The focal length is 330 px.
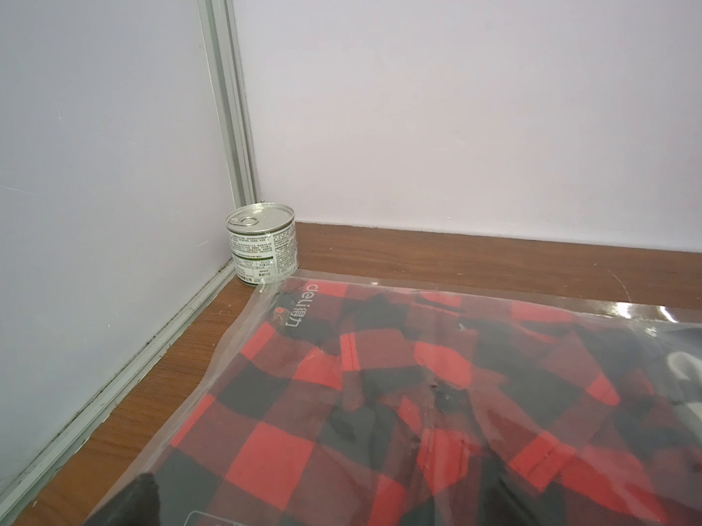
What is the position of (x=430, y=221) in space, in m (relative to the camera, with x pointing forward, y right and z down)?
(0.486, 0.109, -0.052)

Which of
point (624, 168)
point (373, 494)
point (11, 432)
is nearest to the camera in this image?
point (373, 494)

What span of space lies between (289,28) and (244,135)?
136mm

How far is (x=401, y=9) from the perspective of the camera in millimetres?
389

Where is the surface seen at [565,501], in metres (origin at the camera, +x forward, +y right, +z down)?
(0.067, 0.042, 0.044)

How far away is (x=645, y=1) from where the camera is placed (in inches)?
13.96

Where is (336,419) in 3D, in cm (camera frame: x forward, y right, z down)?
(21.0, -1.0, 9.6)

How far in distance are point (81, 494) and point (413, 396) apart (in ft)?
0.713

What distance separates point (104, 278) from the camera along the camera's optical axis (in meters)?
0.278

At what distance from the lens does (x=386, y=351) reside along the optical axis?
264mm

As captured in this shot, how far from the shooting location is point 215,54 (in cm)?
40.9

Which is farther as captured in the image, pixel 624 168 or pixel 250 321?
pixel 624 168

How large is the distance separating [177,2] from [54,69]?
17.4 cm

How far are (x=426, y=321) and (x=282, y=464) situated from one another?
0.167 metres

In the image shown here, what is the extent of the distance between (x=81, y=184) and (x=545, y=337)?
0.399 meters

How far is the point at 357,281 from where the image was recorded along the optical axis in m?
0.363

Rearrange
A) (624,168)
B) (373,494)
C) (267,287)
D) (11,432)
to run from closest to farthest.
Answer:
1. (373,494)
2. (11,432)
3. (267,287)
4. (624,168)

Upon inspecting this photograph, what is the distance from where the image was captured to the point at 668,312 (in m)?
0.326

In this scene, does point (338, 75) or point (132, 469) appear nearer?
point (132, 469)

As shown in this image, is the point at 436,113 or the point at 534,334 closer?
the point at 534,334

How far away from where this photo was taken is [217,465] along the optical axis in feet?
0.596

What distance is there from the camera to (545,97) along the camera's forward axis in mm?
400

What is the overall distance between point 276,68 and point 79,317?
0.357 m
